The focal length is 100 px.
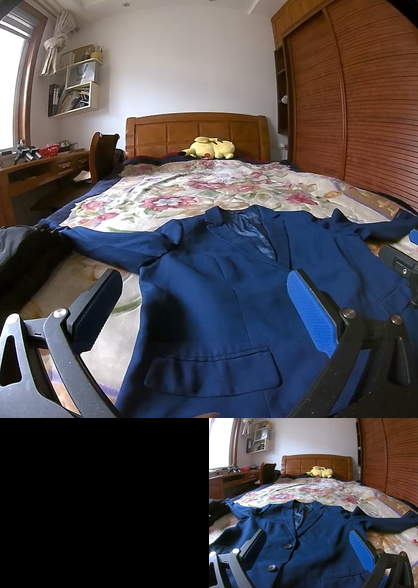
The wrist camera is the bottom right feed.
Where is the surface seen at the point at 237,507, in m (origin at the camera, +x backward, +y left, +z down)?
(-0.415, 0.405, 0.023)

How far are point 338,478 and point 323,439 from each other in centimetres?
86.3

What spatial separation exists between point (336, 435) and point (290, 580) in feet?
7.085

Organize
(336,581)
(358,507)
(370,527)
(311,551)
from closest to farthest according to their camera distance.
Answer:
(336,581) → (311,551) → (370,527) → (358,507)

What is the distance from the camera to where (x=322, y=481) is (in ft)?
4.832

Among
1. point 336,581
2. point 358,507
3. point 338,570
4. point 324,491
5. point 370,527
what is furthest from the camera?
point 324,491

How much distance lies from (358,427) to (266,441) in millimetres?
1904

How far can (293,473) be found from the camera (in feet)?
5.877

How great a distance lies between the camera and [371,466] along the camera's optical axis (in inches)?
44.37

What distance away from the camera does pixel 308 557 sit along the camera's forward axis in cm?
19.5

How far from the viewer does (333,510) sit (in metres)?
0.455

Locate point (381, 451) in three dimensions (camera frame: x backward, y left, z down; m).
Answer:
(-0.811, -0.799, -0.583)

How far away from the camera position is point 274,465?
1430mm

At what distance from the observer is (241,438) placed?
1298 millimetres

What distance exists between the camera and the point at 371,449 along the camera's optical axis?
105.1 centimetres

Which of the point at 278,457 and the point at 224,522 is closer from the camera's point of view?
the point at 224,522

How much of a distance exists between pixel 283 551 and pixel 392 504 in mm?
630

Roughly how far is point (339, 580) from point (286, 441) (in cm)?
219.9

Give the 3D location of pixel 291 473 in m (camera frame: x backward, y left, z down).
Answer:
(-1.791, 0.423, -0.564)

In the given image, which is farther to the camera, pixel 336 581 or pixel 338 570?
pixel 338 570

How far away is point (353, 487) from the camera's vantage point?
1044mm

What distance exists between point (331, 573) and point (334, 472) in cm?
177.0
